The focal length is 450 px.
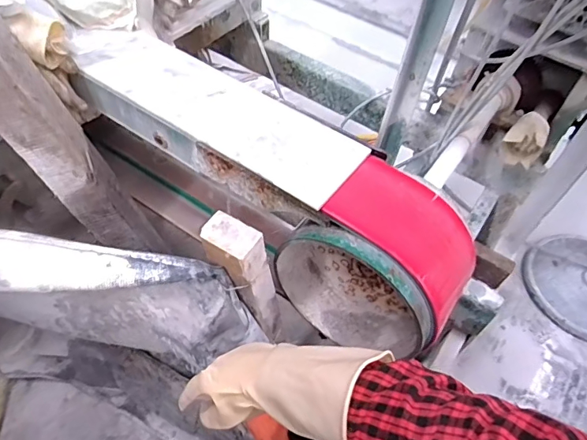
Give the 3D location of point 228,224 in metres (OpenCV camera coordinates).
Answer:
(-0.088, 0.008, 0.608)

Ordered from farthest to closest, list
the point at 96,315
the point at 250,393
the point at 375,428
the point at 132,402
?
the point at 132,402
the point at 96,315
the point at 250,393
the point at 375,428

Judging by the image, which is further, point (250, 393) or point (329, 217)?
point (329, 217)

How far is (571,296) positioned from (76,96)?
55.93 inches

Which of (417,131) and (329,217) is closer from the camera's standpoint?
(329,217)

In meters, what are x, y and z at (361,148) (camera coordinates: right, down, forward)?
(0.100, -0.103, 0.687)

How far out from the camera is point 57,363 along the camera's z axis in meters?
1.10

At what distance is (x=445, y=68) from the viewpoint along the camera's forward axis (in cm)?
107.5

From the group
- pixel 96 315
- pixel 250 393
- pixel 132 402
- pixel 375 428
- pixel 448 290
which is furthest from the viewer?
pixel 132 402

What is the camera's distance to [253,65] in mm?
1362

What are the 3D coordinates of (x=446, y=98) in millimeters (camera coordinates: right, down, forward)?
(371, -293, 1143)

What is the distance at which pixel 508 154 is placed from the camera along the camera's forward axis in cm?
104.2

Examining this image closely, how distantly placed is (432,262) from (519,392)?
86.4cm

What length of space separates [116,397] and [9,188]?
0.71m

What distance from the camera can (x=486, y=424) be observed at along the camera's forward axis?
0.991ft

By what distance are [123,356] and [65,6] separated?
0.71 metres

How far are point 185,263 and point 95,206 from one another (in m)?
0.29

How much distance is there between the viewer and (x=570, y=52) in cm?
95.8

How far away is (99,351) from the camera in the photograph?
1046 mm

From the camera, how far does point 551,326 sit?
4.462 feet

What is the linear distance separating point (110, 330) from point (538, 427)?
0.79 metres

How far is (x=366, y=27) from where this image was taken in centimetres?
232.9

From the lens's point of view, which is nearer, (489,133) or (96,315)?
(96,315)
